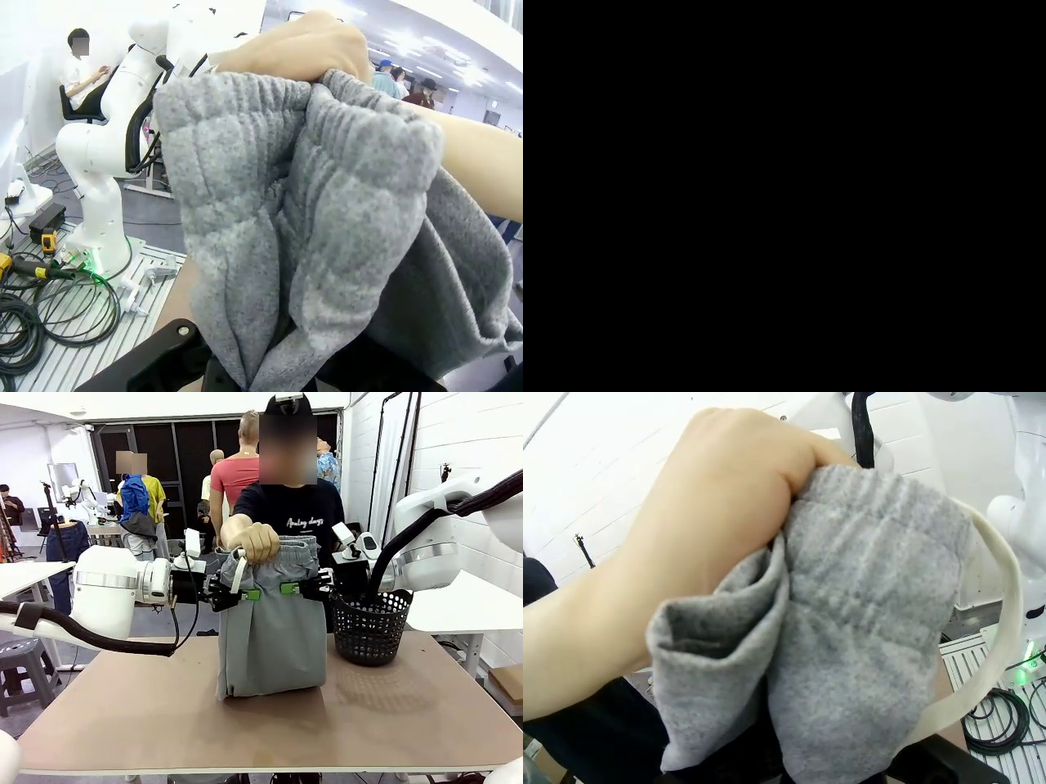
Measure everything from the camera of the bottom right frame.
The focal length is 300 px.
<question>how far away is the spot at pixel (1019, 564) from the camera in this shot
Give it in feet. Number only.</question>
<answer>1.6</answer>
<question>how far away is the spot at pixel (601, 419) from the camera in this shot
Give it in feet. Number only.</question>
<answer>5.0</answer>
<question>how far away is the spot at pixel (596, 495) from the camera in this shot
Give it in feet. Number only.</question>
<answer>6.0</answer>
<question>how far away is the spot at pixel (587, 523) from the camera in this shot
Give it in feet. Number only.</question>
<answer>6.4</answer>
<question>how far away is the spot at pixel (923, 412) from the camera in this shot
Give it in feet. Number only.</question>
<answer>4.2</answer>
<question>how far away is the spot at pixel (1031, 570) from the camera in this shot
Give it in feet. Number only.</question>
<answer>1.5</answer>
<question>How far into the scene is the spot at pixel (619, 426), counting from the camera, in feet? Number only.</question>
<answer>5.1</answer>
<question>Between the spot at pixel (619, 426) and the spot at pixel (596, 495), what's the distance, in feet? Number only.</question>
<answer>1.8</answer>
